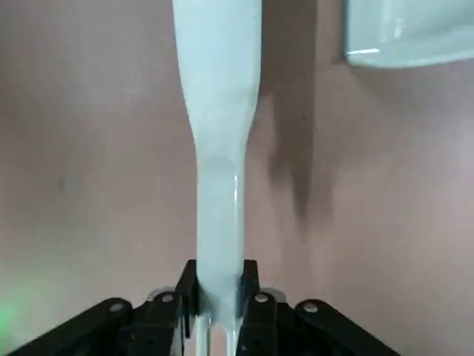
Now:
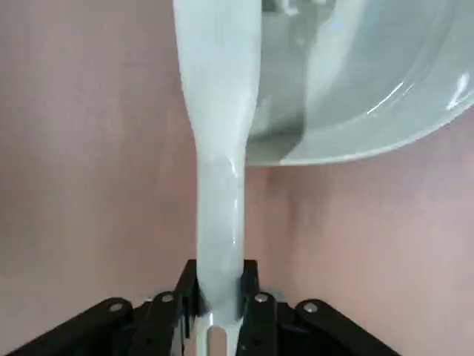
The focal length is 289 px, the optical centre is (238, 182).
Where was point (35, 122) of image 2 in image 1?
[106, 59]
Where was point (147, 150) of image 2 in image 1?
hidden
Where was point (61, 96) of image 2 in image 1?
[130, 22]
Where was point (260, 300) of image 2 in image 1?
on the gripper
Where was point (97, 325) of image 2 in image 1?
on the gripper
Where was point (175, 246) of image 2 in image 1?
[269, 189]
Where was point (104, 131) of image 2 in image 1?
hidden
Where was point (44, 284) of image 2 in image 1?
[133, 240]
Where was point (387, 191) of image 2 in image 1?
out of view
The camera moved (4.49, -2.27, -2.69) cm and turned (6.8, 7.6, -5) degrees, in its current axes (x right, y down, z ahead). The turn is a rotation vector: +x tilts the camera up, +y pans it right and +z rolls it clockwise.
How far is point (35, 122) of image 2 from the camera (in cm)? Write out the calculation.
Match in image 1: (106, 59)
Lens distortion: small
Without the rotation = (106, 59) rotated by (-6.8, -7.6, 5) degrees = (74, 78)
Disparity in y = 78 - 122 = -44 px
Pixels from centre = 78 - 182 = -104 px
Depth = (focal length * move down - pixels from centre * move ahead) / disparity = (289 * (-2.27) - (-104) * (-2.69)) / (-44) = (-656.03 - 279.76) / (-44) = -935.79 / (-44) = 21.3 cm
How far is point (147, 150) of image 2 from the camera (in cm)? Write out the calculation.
Match in image 1: hidden, so can't triangulate
Depth ~ 21.5 cm
